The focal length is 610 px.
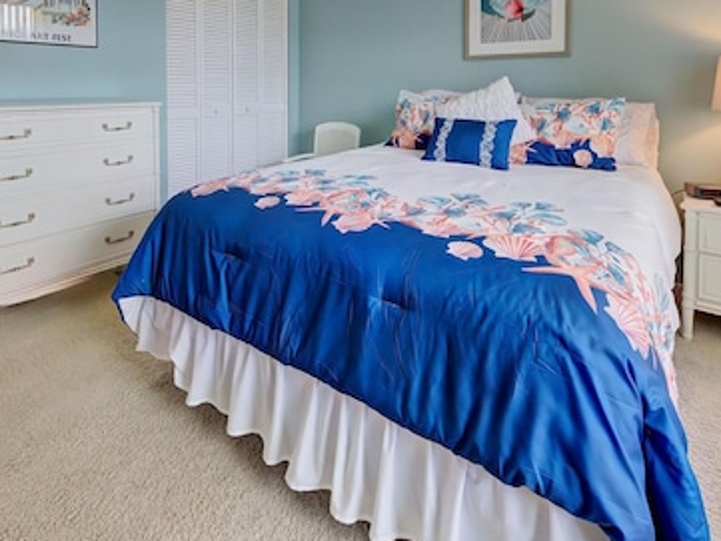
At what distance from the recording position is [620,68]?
3.42 meters

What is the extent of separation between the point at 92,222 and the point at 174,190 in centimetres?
116

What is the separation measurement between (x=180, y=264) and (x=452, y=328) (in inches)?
43.7

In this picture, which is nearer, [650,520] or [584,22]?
[650,520]

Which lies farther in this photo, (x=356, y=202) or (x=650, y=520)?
(x=356, y=202)

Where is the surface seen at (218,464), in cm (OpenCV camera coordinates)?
(-44, 61, 189)

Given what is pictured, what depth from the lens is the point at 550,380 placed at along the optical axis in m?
1.15

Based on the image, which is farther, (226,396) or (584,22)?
(584,22)

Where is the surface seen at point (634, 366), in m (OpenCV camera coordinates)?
(0.51, 0.18, 1.14)

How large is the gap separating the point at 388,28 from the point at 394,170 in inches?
86.9

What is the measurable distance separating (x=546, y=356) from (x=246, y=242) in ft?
3.32

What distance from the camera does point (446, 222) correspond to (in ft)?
5.62

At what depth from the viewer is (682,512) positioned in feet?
3.54

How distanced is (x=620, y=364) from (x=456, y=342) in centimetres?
32

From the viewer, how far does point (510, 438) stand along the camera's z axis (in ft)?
3.86

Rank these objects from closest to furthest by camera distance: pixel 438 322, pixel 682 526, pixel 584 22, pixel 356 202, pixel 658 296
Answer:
1. pixel 682 526
2. pixel 438 322
3. pixel 658 296
4. pixel 356 202
5. pixel 584 22

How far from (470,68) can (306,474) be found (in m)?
3.13

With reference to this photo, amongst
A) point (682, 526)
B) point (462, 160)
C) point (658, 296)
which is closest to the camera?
point (682, 526)

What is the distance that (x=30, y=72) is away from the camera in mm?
3260

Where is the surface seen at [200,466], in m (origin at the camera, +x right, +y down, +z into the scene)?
(-0.50, 0.61, 1.88)

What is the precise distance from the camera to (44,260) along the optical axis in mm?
2890

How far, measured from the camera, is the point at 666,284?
186cm

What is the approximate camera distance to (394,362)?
1403 mm
